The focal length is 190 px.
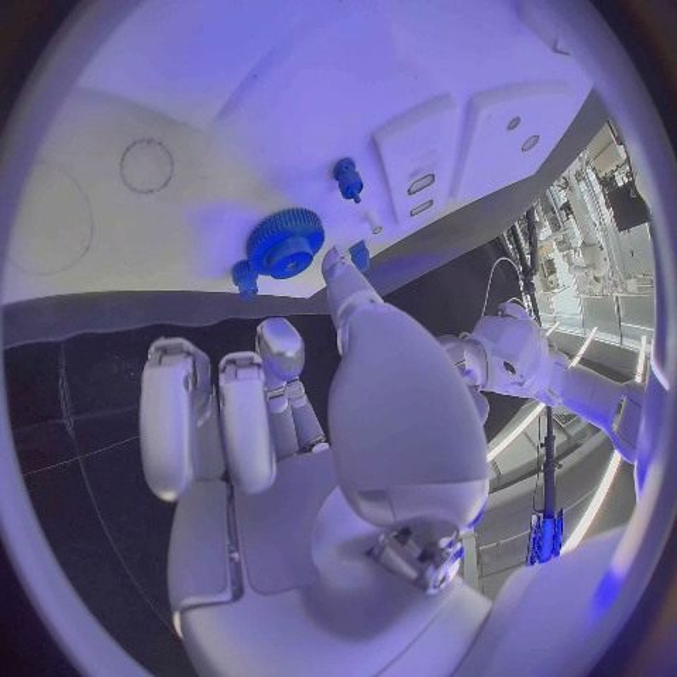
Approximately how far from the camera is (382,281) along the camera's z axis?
452 mm

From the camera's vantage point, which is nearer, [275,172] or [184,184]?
[184,184]

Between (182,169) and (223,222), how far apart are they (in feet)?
0.135

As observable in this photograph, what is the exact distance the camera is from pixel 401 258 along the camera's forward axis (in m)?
0.330

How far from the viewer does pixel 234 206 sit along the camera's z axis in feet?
0.295

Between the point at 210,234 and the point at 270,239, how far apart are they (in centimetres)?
3.9

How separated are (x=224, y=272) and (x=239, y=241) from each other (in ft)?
0.122

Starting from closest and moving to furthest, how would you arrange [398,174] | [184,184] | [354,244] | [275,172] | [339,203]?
[184,184] < [275,172] < [398,174] < [339,203] < [354,244]

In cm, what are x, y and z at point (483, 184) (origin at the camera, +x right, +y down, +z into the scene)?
(16.4, -13.4, 14.1)

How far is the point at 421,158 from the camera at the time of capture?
96mm

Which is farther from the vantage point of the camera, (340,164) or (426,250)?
(426,250)

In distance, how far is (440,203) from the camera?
157 millimetres

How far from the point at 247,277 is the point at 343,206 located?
0.290ft

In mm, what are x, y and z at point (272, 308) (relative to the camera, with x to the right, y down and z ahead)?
(-94, -38, 292)

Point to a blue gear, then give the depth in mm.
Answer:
(288,244), 124 mm

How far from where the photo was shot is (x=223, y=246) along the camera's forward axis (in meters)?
0.114

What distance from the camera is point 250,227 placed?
11.2 cm

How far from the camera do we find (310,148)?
0.078 m
